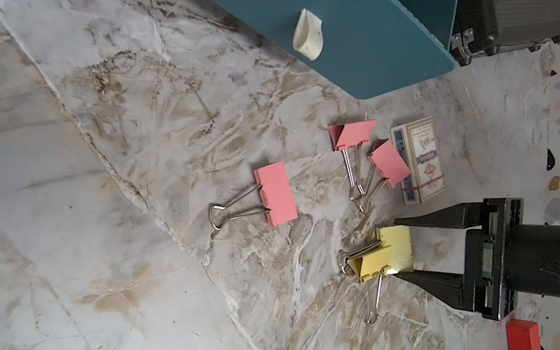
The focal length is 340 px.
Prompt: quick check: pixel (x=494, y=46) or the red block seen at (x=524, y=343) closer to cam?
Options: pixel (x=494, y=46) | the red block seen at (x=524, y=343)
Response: pixel (x=494, y=46)

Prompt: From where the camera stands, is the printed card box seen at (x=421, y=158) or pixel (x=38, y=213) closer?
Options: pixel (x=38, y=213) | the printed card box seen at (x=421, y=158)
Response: pixel (x=38, y=213)

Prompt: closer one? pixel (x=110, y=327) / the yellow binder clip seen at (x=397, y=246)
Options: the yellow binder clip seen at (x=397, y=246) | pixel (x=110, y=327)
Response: pixel (x=110, y=327)

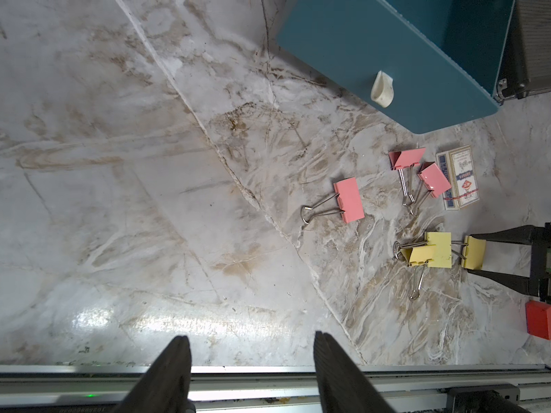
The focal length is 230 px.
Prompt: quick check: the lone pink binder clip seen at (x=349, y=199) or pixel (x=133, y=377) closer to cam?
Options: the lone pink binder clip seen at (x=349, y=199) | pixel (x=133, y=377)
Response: pixel (x=133, y=377)

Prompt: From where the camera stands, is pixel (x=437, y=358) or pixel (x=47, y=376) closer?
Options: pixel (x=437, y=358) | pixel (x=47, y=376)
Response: pixel (x=47, y=376)

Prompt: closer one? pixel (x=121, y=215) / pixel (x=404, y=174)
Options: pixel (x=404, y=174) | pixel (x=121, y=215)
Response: pixel (x=121, y=215)

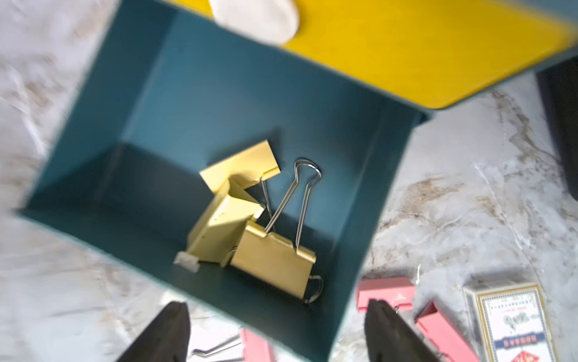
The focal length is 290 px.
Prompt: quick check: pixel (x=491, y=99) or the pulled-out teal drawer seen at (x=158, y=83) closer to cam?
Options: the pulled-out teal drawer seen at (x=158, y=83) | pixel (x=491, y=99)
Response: the pulled-out teal drawer seen at (x=158, y=83)

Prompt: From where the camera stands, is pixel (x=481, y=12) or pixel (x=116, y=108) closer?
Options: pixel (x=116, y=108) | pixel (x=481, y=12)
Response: pixel (x=481, y=12)

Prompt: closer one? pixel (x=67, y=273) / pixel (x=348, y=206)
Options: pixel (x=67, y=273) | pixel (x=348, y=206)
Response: pixel (x=348, y=206)

